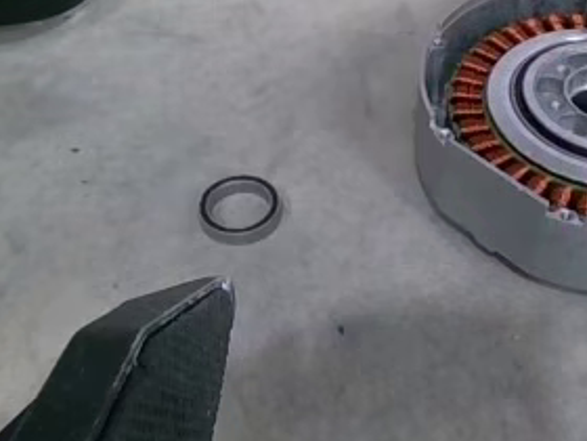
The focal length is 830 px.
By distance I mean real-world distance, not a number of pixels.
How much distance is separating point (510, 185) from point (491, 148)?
1.6cm

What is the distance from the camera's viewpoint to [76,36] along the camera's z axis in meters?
0.24

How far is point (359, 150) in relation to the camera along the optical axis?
8.12 inches

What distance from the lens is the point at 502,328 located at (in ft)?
0.56

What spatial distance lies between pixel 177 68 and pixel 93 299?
7.7 centimetres

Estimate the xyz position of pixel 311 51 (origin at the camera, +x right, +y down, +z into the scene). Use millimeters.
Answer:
(5, -47, 232)

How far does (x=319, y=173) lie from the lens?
7.92 inches

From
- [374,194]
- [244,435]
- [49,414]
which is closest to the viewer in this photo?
[49,414]

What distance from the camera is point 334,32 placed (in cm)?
23.7

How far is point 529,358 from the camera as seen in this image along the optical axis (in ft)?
0.54

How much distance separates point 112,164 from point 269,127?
3.9 cm

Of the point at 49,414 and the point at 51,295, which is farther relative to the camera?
the point at 51,295

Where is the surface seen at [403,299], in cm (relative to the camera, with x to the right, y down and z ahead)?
(2.4, 1.7, 17.6)

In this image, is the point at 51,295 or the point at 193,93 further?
the point at 193,93

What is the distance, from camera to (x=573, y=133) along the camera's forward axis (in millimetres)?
181

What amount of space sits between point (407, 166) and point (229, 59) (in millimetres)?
61

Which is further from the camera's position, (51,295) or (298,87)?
(298,87)

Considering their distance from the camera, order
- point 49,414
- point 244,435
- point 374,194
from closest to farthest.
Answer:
point 49,414
point 244,435
point 374,194

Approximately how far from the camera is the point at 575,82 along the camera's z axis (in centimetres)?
19.5

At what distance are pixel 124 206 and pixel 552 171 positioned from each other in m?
0.10

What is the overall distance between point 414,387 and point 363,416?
0.01 meters

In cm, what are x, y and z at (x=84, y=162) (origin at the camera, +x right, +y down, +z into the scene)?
(-4.9, -1.4, 20.7)

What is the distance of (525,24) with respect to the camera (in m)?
0.21
